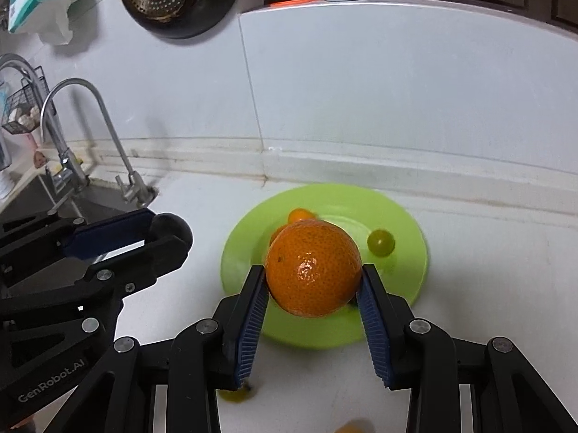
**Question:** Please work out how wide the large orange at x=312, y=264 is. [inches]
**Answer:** 1.4 in

